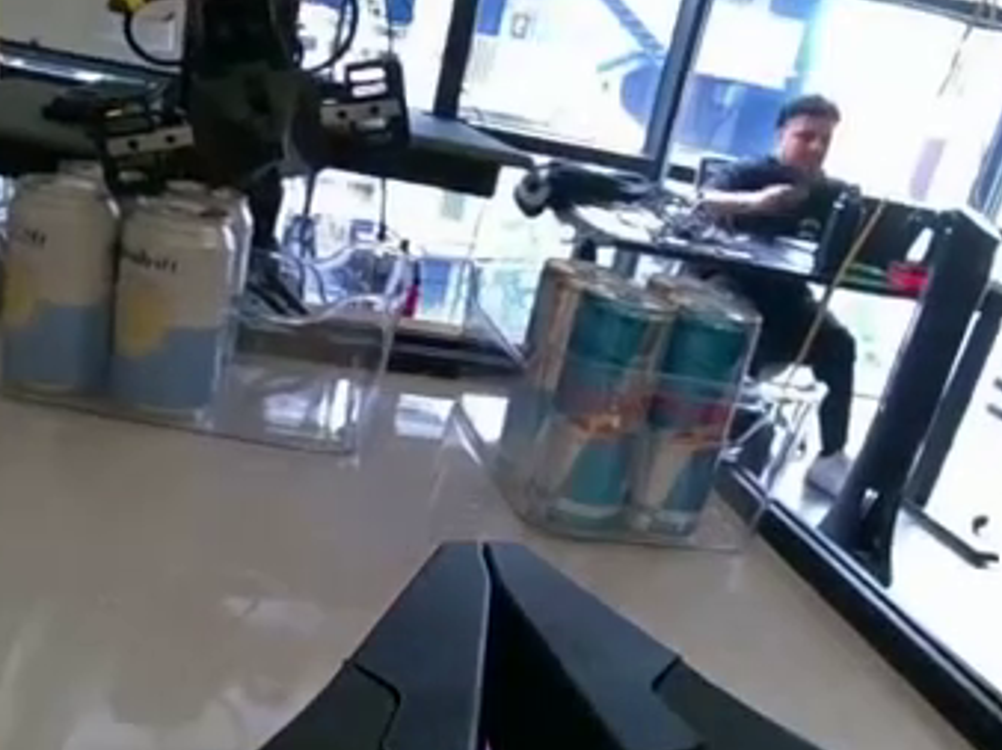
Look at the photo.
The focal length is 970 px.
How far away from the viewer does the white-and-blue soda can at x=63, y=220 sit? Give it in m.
Looking through the camera, the white-and-blue soda can at x=63, y=220 is about 0.544 metres away.

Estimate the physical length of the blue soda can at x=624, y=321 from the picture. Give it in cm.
The longest measurement of the blue soda can at x=624, y=321 is around 7.7 centimetres.

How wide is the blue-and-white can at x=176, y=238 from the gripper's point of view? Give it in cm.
A gripper closing on the blue-and-white can at x=176, y=238 needs an opening of about 6.8 centimetres.

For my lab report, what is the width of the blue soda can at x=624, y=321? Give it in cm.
The blue soda can at x=624, y=321 is roughly 4.8 centimetres across.

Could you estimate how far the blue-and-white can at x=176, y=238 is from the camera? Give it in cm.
The camera sees the blue-and-white can at x=176, y=238 at a depth of 55.6 centimetres.

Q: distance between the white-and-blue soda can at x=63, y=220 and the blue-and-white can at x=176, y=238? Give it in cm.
distance from the white-and-blue soda can at x=63, y=220 to the blue-and-white can at x=176, y=238 is roughly 6.3 centimetres

